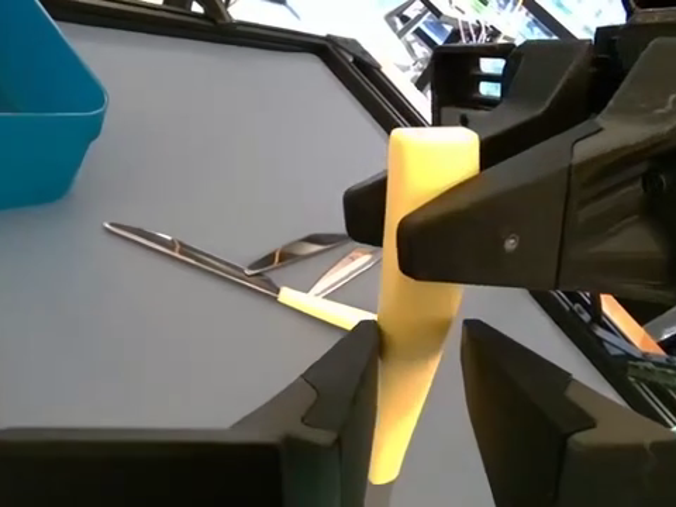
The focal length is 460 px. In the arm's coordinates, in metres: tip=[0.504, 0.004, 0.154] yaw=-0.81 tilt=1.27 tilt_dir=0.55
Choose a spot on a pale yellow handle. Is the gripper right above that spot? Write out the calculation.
Pale yellow handle: at (333, 311)
Spot straight below the gripper: (418, 337)
Gap right in the image ≈ 0.045 m, after correcting for the viewing angle (in raw pixels, the point is left of the landing spot)
Gap up in the image ≈ 0.135 m
Image right, in the arm's axes = (cos(yaw), sin(yaw)) = (cos(-0.81), sin(-0.81)) = (0.689, -0.724)
Image up, in the arm's axes = (-sin(yaw), cos(yaw)) = (0.724, 0.689)
Move = gap right × image right + gap up × image up = 0.045 × (0.689, -0.724) + 0.135 × (0.724, 0.689) = (0.129, 0.060) m
Goal = tip + move = (0.504, 0.004) + (0.129, 0.060) = (0.633, 0.064) m
Length of the move = √(0.129² + 0.060²) = 0.142 m
Lined up (within 0.02 m)? 0.142 ≥ 0.02, so no
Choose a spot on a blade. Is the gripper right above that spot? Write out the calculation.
Blade: at (164, 244)
Spot straight below the gripper: (418, 337)
Gap right in the image ≈ -0.066 m
Gap up in the image ≈ 0.143 m
Image right, in the arm's axes = (cos(yaw), sin(yaw)) = (cos(-0.81), sin(-0.81)) = (0.689, -0.724)
Image up, in the arm's axes = (-sin(yaw), cos(yaw)) = (0.724, 0.689)
Move = gap right × image right + gap up × image up = -0.066 × (0.689, -0.724) + 0.143 × (0.724, 0.689) = (0.058, 0.146) m
Goal = tip + move = (0.504, 0.004) + (0.058, 0.146) = (0.562, 0.150) m
Length of the move = √(0.058² + 0.146²) = 0.157 m
Lined up (within 0.02 m)? 0.157 ≥ 0.02, so no
